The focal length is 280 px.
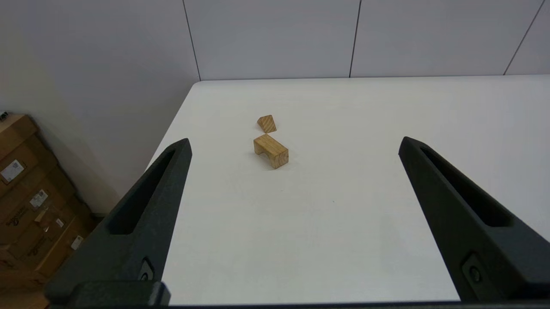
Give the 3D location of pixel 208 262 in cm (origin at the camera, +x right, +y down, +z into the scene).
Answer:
(-8.8, 13.0, 34.4)

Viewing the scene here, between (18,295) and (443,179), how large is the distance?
5.012 ft

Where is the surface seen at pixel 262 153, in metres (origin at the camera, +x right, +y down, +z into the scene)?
(-0.031, -0.008, 0.501)

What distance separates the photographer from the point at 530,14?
0.611 metres

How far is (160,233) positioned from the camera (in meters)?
0.084

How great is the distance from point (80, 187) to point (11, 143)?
308mm

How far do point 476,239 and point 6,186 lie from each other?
3.856ft

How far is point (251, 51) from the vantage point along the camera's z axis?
684 mm

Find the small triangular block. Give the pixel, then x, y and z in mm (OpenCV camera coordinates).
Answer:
(267, 123), at (-24, -68, 550)

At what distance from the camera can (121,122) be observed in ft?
2.815

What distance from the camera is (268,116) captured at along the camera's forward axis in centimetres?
55.5

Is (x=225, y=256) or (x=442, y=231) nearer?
(x=442, y=231)

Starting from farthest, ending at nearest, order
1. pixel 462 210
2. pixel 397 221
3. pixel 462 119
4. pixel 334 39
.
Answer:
1. pixel 334 39
2. pixel 462 119
3. pixel 397 221
4. pixel 462 210

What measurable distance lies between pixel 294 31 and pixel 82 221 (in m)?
1.186

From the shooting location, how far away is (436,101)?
0.631 meters

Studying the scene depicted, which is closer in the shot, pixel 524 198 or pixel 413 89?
pixel 524 198

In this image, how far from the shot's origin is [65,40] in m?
0.684

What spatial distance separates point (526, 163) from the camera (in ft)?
1.544
